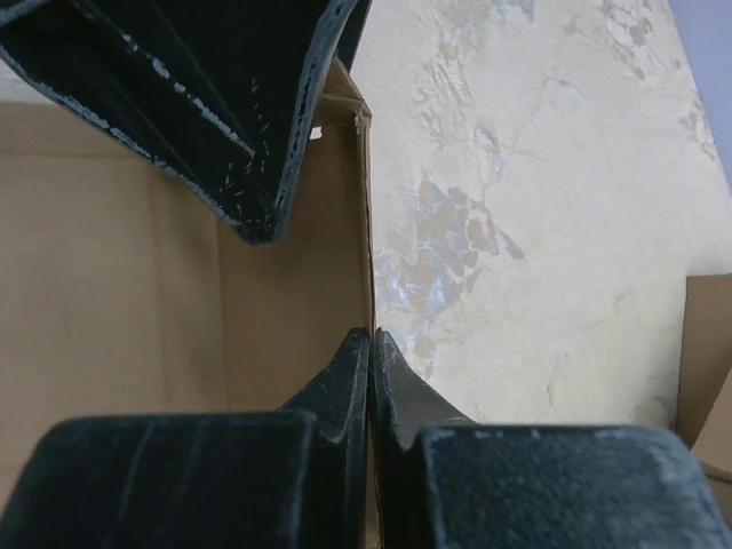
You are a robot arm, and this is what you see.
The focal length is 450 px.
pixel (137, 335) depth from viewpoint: 198 millimeters
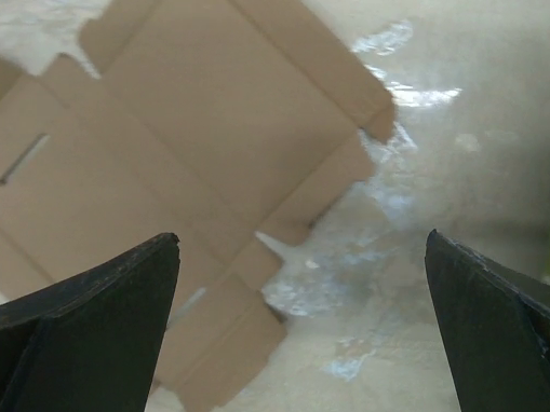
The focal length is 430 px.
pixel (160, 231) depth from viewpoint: 251 millimeters
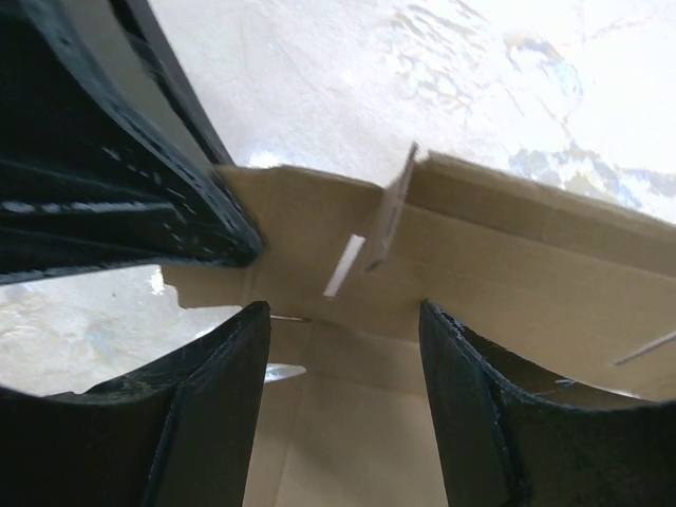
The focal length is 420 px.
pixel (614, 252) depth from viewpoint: 109 millimeters
